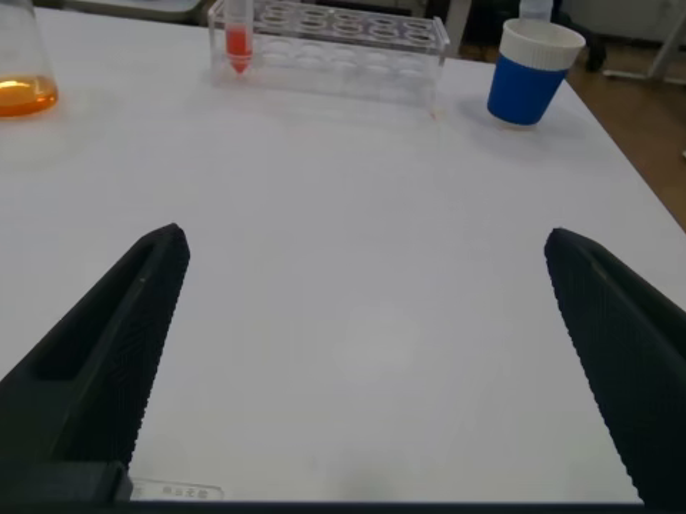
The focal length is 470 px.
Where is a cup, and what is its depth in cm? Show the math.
Pixel: (540, 44)
Opposite edges: (496, 66), (562, 79)
Span in pixels = √((562 − 496)² + (79 − 66)²) = 67 px
Physical span ≈ 6.4 cm
Depth = focal length × physical span / span in pixels = 470 × 6.4 / 67 = 44.9 cm
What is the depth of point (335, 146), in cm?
43.6
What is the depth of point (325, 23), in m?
0.509
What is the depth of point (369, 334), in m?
0.282
